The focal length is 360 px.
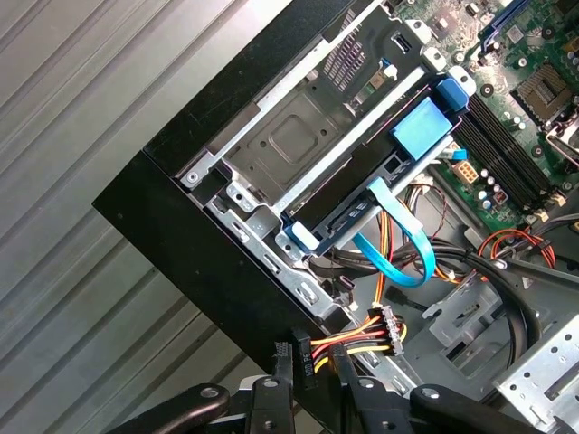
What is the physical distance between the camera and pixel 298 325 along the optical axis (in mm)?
173

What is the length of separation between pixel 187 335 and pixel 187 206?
228 millimetres

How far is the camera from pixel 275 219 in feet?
0.616

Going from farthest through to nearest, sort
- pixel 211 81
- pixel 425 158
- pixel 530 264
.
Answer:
1. pixel 530 264
2. pixel 425 158
3. pixel 211 81

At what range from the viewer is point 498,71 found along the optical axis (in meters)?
0.322

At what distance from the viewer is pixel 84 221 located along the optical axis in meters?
0.337

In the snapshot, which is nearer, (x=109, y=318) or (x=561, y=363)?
(x=561, y=363)

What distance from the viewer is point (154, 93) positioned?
0.328 metres

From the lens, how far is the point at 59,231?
1.105 ft

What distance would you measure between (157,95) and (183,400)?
300 millimetres

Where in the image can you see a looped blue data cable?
[423,249]

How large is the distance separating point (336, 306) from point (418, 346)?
0.190 metres

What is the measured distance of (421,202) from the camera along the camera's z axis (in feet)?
1.119

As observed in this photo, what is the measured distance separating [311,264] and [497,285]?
0.483 feet

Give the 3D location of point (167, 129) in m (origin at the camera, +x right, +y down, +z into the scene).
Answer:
(-0.055, -0.042, 0.161)

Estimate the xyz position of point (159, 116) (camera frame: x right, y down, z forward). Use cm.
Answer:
(-12.0, -9.8, 33.0)

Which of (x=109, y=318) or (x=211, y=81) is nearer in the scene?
(x=211, y=81)

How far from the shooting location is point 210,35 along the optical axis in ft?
1.067
